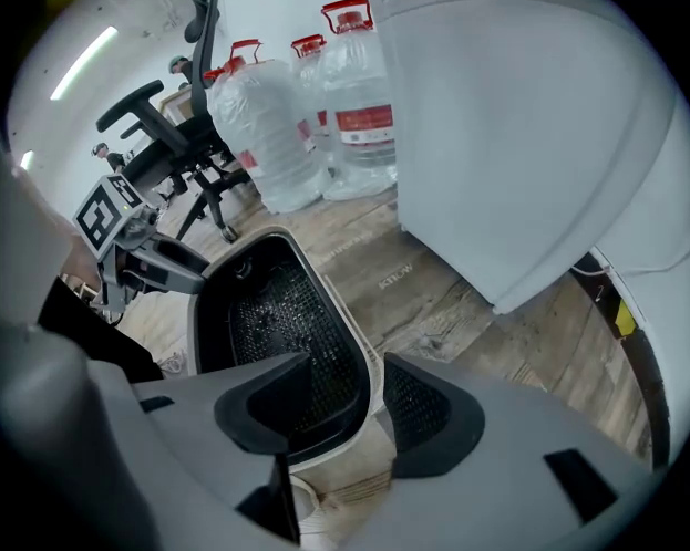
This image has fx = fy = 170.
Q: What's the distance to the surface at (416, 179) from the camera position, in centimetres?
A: about 23.5 centimetres
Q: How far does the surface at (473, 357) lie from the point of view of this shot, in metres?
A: about 0.220 metres
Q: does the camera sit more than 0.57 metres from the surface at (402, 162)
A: no
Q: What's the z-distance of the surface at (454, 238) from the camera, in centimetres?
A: about 23.8 centimetres
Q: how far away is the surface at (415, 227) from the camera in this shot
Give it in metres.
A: about 0.318 metres
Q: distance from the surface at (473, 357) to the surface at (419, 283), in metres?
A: about 0.165 metres
